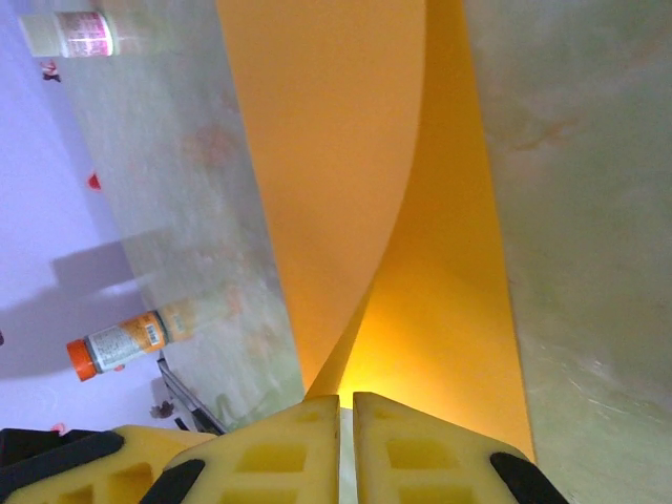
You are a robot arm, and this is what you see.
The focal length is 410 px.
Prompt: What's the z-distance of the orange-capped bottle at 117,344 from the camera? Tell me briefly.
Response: The orange-capped bottle at 117,344 is at a depth of 19.9 inches.

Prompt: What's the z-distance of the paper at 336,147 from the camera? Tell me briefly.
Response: The paper at 336,147 is at a depth of 5.3 inches.

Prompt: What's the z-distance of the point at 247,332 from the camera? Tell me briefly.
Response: The point at 247,332 is at a depth of 10.6 inches.

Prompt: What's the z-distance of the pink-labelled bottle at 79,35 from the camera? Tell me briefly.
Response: The pink-labelled bottle at 79,35 is at a depth of 11.2 inches.

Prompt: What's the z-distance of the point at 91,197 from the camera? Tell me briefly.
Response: The point at 91,197 is at a depth of 25.9 inches.

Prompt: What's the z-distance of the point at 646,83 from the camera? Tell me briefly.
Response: The point at 646,83 is at a depth of 2.6 inches.

